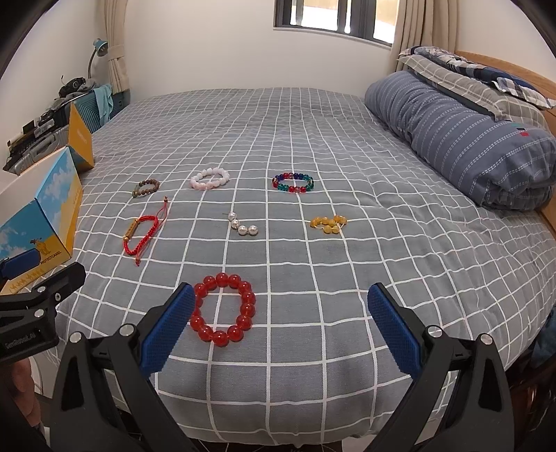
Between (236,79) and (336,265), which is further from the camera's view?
(236,79)

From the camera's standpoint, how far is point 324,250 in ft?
0.837

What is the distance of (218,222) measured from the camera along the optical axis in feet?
0.913

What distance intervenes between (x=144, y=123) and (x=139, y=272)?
894mm

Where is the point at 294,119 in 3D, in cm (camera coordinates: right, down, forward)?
(3.8, -40.1, 73.4)

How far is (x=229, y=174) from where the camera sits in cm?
38.1

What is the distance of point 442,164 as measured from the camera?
426 millimetres

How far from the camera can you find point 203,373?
0.455 feet

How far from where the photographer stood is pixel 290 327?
17.9cm

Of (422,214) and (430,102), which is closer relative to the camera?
(422,214)

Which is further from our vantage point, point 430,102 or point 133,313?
point 430,102

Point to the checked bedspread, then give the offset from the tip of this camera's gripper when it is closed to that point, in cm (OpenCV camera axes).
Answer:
(313,139), offset (8.3, -28.5, 44.4)

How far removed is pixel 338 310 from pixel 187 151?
1.605 feet

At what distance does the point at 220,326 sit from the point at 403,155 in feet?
2.111

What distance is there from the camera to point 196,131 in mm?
606

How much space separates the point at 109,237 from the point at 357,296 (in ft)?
1.130

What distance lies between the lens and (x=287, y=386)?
0.139 m

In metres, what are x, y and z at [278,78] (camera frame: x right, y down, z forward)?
(-0.031, -0.837, 0.999)
